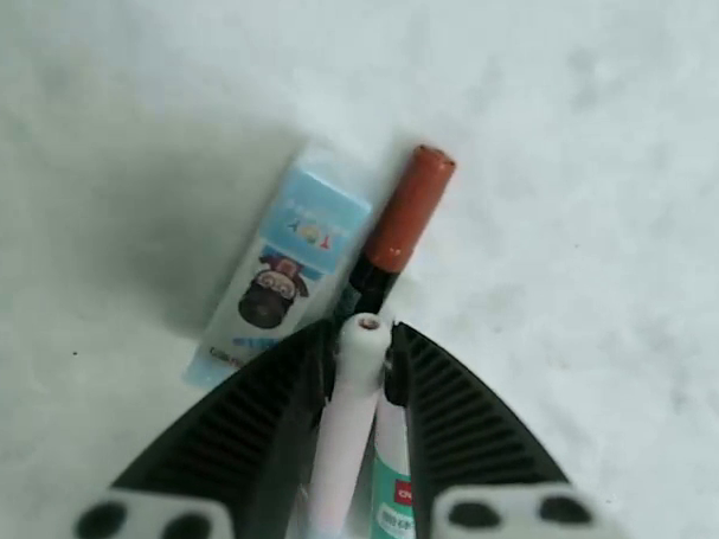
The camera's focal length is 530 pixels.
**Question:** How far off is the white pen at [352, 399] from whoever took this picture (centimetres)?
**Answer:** 13.0 cm

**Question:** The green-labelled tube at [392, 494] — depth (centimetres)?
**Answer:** 14.7 cm

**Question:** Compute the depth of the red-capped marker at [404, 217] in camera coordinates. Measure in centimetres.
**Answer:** 12.5 cm

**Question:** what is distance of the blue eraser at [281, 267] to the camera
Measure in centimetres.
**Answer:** 12.6 cm

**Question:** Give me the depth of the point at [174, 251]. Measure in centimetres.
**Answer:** 13.5 cm

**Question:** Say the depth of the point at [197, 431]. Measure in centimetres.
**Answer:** 9.6 cm

